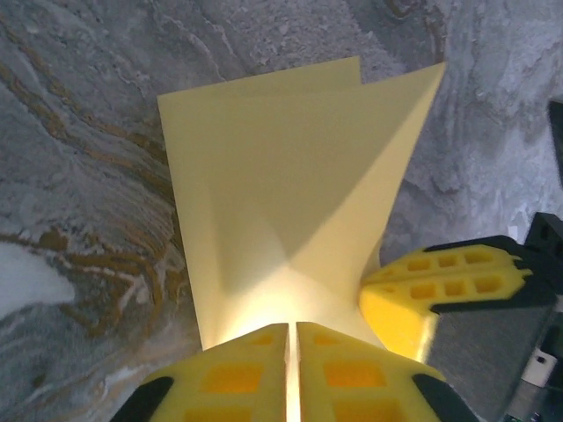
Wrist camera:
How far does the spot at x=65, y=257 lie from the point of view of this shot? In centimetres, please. Roughly 7.9 cm
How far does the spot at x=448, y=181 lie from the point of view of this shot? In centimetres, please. Roughly 20.8 cm
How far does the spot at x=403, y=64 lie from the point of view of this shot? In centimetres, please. Roughly 15.8 cm
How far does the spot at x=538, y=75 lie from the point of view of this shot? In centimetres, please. Roughly 29.8 cm
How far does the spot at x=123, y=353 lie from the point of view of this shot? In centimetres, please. Roughly 9.1 cm
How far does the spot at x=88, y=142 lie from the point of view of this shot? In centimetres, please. Roughly 7.9 cm
